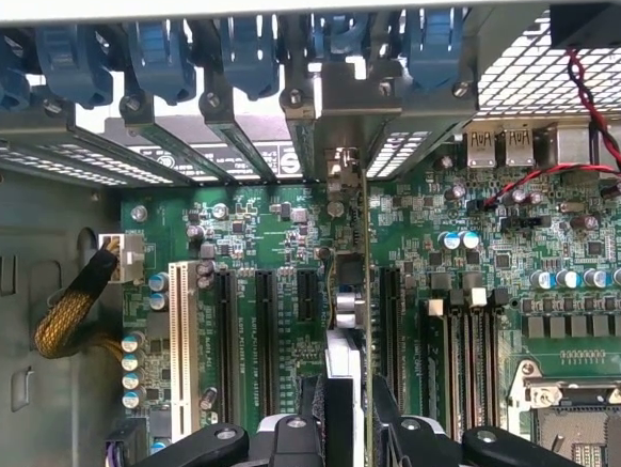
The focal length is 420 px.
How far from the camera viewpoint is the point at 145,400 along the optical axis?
8.33 inches

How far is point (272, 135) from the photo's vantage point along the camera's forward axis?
0.21 metres

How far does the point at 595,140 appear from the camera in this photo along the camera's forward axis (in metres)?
0.18

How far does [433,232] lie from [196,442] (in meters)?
0.15

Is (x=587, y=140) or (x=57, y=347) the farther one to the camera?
(x=587, y=140)

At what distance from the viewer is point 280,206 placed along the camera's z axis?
21.4cm

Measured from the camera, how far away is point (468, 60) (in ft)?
0.33

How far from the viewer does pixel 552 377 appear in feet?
0.68

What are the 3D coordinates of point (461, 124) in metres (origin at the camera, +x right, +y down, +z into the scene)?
(0.041, -0.029, 0.112)

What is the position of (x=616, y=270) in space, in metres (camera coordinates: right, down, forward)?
(0.152, 0.019, 0.207)

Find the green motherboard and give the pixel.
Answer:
(482, 290)

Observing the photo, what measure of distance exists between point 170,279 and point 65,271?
0.146ft

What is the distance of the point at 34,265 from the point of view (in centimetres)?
16.3

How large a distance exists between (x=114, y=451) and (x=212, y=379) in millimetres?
52

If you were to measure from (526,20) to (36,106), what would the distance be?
0.12 meters

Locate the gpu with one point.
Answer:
(344, 326)

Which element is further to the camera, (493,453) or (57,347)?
(57,347)

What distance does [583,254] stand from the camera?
0.21 metres

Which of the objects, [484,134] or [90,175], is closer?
[90,175]
